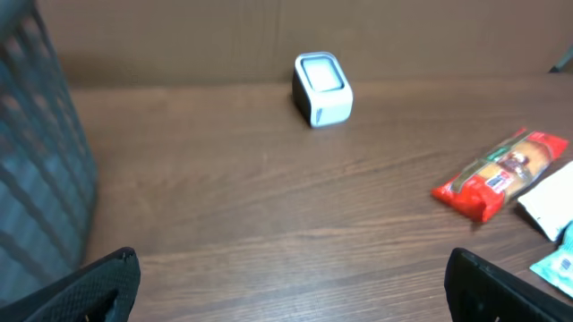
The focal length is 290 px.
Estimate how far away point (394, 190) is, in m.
0.473
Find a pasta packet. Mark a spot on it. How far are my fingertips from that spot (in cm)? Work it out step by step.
Where the fingertips would meet: pixel (285, 265), depth ≈ 9.5 cm
Pasta packet: pixel (502, 173), depth ≈ 47.8 cm
Forward = object depth - fingertip depth = 47.8 - 9.5 = 38.3 cm
Right of the fingertips ≈ 35.7 cm
Down from the fingertips ≈ -1.6 cm
Distance = sqrt(forward^2 + right^2 + down^2) = sqrt(38.3^2 + 35.7^2 + (-1.6)^2) = 52.4 cm
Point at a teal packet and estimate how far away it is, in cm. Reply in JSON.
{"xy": [553, 268], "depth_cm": 40.2}
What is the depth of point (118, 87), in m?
0.581
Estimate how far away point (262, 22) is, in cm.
55.8
